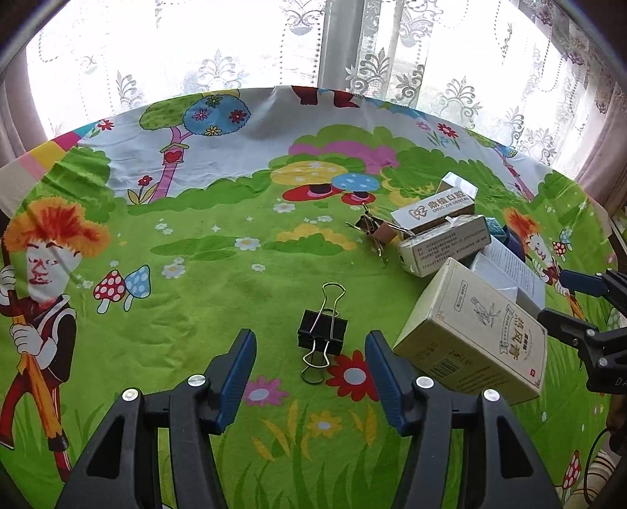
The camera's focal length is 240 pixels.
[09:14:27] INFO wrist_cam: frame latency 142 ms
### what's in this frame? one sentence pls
A robot gripper's dark fingers reach over a table with a colourful cartoon garden cloth, with a black binder clip in the middle and a pile of small boxes to the right.

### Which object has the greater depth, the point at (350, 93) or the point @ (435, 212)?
the point at (350, 93)

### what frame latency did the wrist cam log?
142 ms

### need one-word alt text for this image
Tabletop

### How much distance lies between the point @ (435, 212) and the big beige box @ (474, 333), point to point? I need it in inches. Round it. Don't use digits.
five inches

